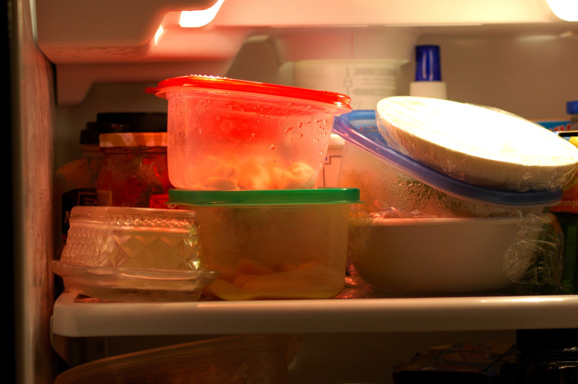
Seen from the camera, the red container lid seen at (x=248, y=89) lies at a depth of 0.596 m.
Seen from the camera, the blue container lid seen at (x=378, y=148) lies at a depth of 0.628 m.
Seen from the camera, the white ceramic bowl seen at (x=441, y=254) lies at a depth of 0.620 m.
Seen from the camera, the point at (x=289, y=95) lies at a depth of 0.605 m.
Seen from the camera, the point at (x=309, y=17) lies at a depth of 0.720 m.
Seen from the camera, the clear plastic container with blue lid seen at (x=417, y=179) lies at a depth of 0.617 m.
